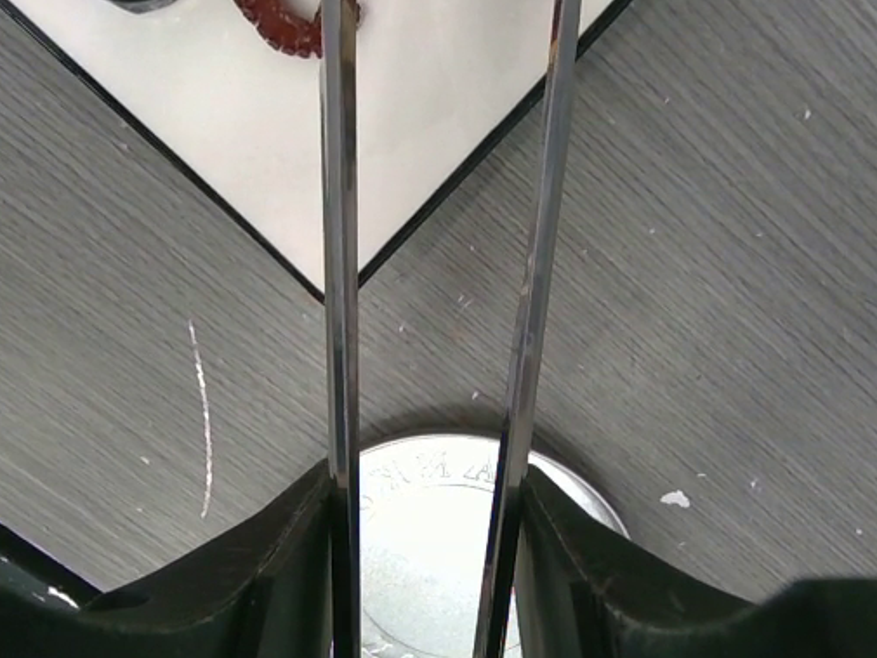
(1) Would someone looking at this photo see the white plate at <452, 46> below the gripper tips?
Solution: no
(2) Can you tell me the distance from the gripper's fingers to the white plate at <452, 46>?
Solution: 117 millimeters
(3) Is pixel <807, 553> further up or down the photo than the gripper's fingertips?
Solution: down
